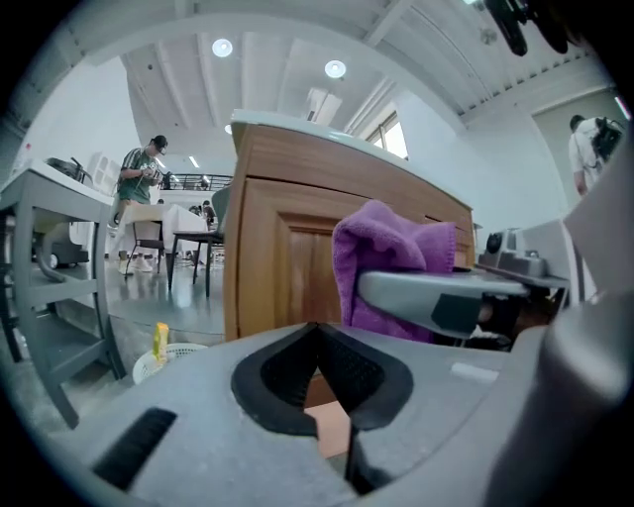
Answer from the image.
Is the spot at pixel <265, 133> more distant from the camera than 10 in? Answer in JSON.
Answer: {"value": false}
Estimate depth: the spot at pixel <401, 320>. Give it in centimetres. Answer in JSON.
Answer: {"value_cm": 8.6}
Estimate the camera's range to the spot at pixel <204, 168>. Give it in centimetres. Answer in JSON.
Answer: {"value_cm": 474.6}
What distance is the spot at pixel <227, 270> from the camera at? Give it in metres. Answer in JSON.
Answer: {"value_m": 0.129}
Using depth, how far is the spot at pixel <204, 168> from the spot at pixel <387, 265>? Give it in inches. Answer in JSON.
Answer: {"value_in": 289.7}
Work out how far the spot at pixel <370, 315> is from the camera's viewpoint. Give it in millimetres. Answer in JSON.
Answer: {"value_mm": 99}
